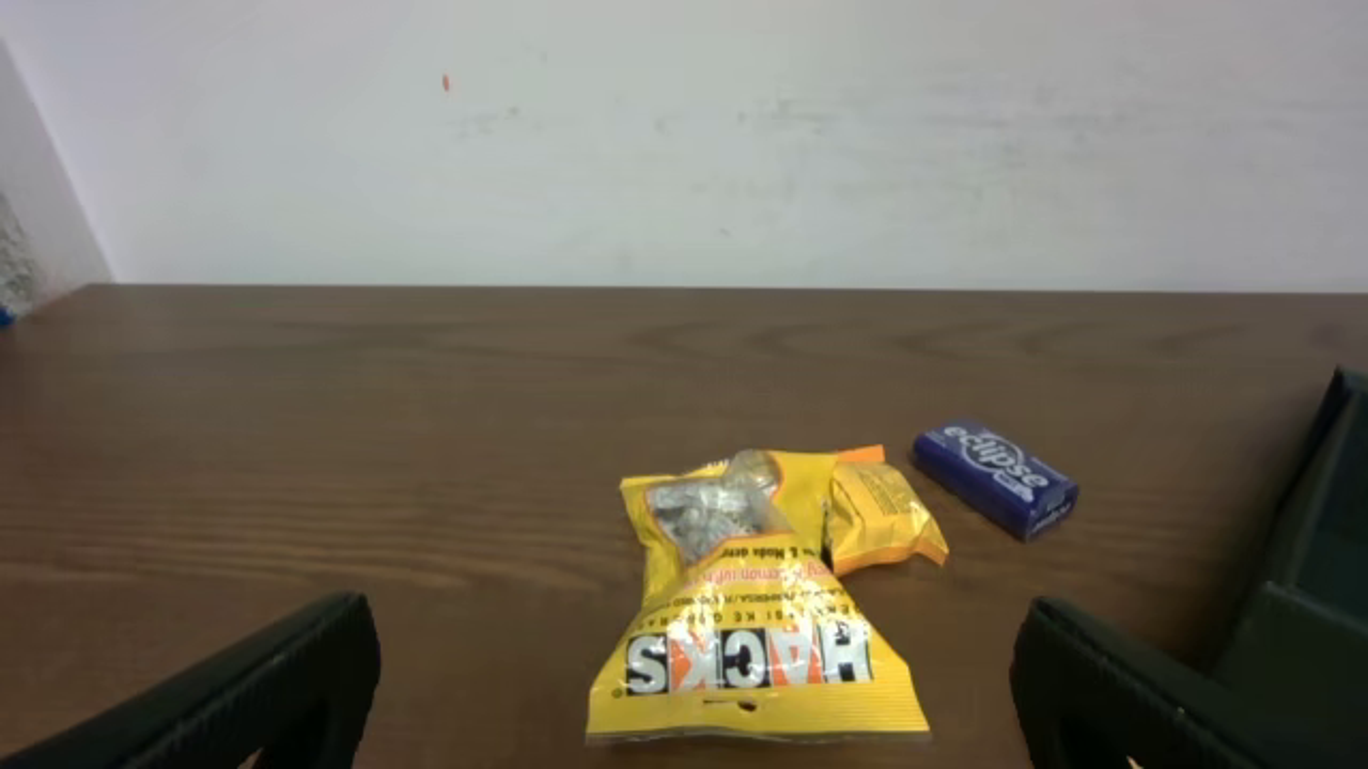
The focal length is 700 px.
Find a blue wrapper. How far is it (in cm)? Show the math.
Pixel: (971, 460)
Endpoints: (973, 507), (1012, 445)
Apparent size = sqrt((1012 - 973)**2 + (507 - 445)**2) = 73 px
True size ~ 3.9 cm
Depth = focal length * true size / apparent size = 700 * 3.9 / 73 = 37.4 cm
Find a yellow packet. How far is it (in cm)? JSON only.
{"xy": [881, 524], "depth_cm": 31.7}
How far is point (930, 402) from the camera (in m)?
0.45
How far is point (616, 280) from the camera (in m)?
0.62
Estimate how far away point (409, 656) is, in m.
0.29
